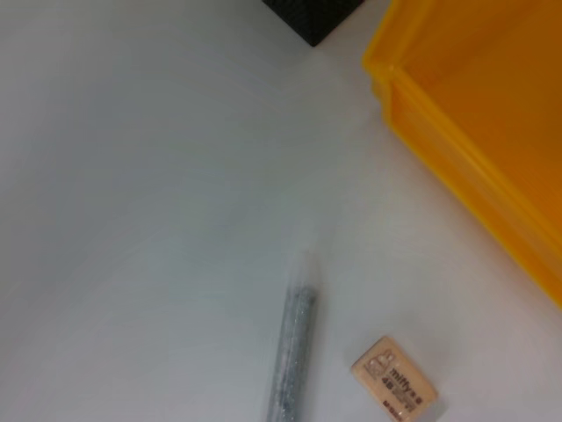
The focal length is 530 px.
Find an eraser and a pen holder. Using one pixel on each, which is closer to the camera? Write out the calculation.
Eraser: at (395, 379), depth ≈ 22.5 cm
Pen holder: at (316, 18), depth ≈ 24.9 cm
Comparison: 22.5 < 24.9
Closer to the camera: eraser
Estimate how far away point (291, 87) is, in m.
0.269
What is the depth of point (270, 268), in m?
0.252
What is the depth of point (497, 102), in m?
0.248
